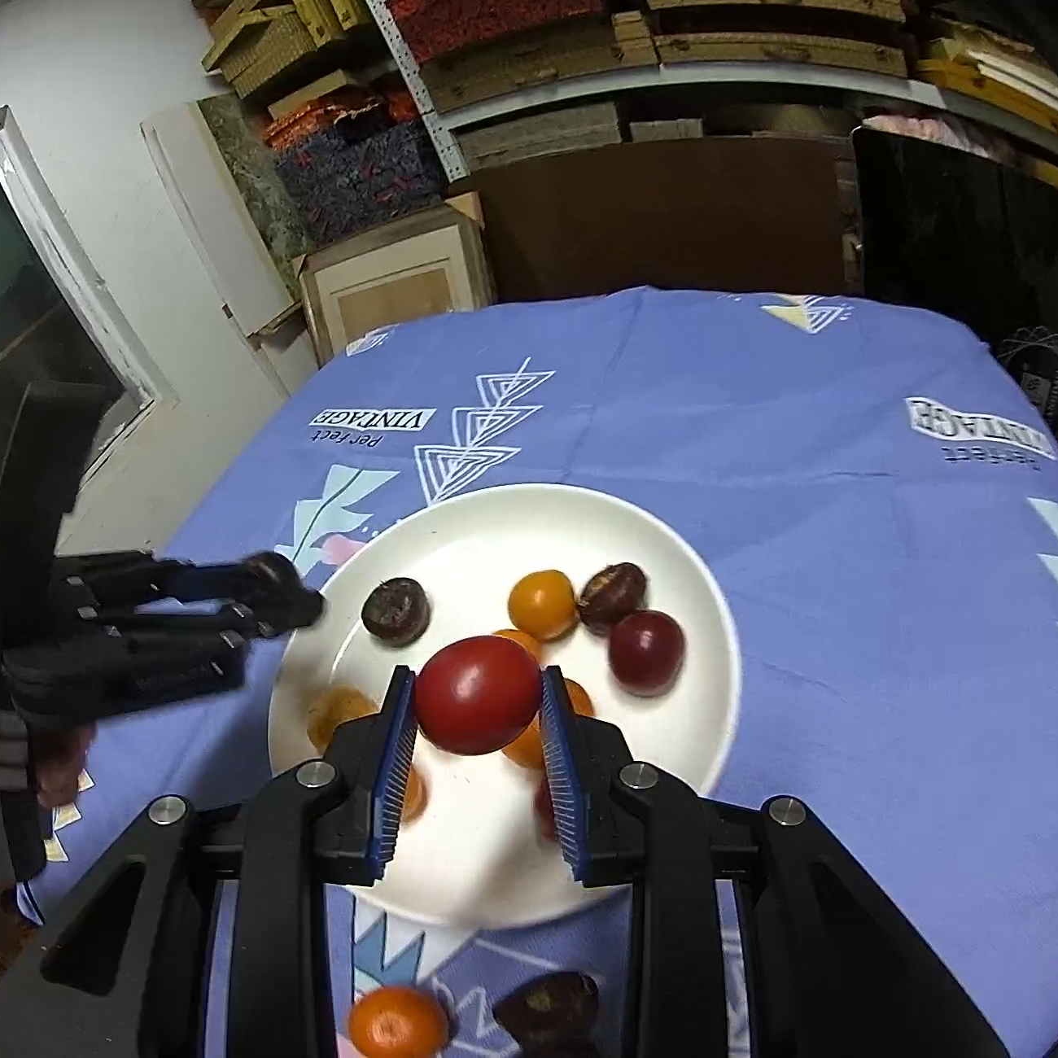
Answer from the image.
Suppose the dark wrinkled fruit @ (614, 592) doesn't move. Would the red fruit @ (478, 688) have to travel farther from the camera or closer to the camera to reach it?
Answer: farther
Determine whether the white plate @ (474, 865) is down or up from the red fruit @ (478, 688) in the image.
Answer: down
With the gripper camera view in mind, would the orange @ (541, 601) be narrower than 0.07 m? Return a boolean.
Answer: true
With respect to the dark wrinkled fruit @ (614, 592), what is the relative position of the orange @ (541, 601) along the camera's left/right, up/down and forward/back axes? (Unit: metres)
Answer: 0.035 m left, 0.005 m down, 0.010 m forward
From the camera's point of view, does the red fruit @ (478, 688) need to move closer or farther to get to the white plate @ (474, 865)?
Answer: farther
is the red fruit @ (478, 688) more than 0.048 m across
Return a boolean.
Answer: false
